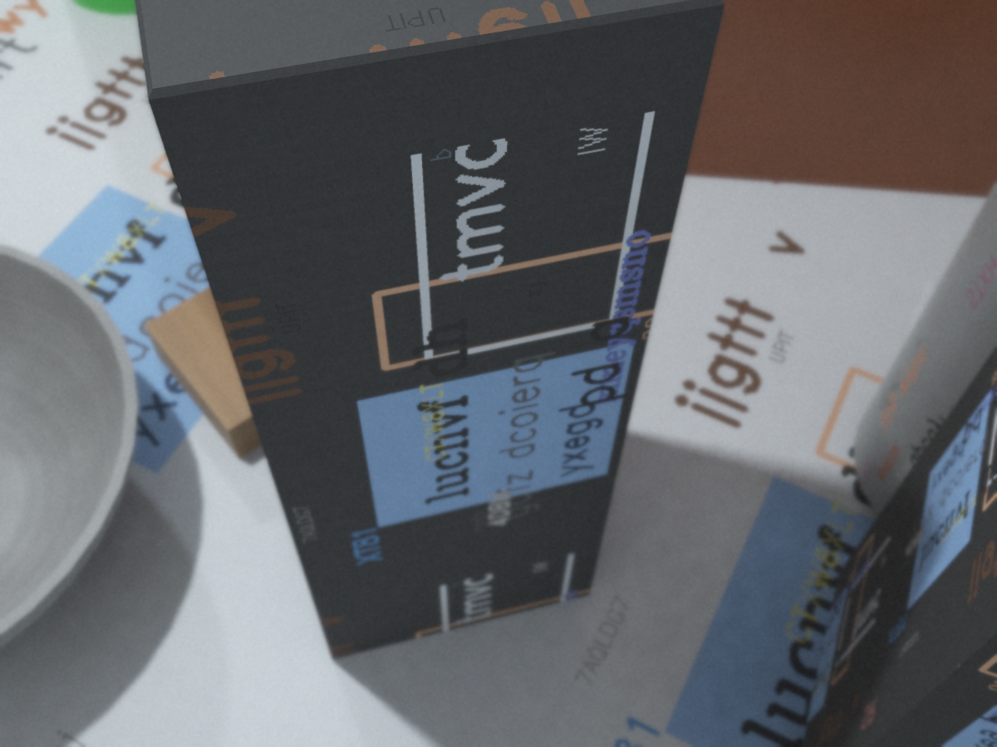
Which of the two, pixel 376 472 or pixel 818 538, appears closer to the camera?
pixel 376 472

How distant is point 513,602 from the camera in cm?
28.4

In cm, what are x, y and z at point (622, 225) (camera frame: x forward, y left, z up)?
(16.6, -1.9, 2.2)

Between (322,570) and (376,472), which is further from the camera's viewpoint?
(322,570)

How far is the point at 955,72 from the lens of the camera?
33.4 cm

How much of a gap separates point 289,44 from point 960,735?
0.16 m

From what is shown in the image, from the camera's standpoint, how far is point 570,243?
16.6cm

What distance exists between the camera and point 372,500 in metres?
0.22

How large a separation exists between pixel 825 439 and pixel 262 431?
193 millimetres

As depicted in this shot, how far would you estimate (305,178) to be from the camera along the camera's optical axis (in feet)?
0.46

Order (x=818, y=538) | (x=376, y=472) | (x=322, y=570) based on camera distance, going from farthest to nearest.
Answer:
(x=818, y=538) → (x=322, y=570) → (x=376, y=472)

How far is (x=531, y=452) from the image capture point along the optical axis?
218 millimetres

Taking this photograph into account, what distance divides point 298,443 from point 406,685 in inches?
4.39

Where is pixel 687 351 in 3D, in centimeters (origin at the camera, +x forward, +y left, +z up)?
(33.9, -5.8, 0.7)

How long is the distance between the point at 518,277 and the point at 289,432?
0.164 ft

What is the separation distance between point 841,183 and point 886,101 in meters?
0.04

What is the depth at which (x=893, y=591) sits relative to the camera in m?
0.23

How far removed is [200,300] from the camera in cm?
32.6

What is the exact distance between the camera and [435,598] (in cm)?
26.8

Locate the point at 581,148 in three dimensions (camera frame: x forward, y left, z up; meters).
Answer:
(0.149, -0.011, 0.031)

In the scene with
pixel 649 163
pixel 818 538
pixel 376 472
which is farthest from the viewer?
pixel 818 538
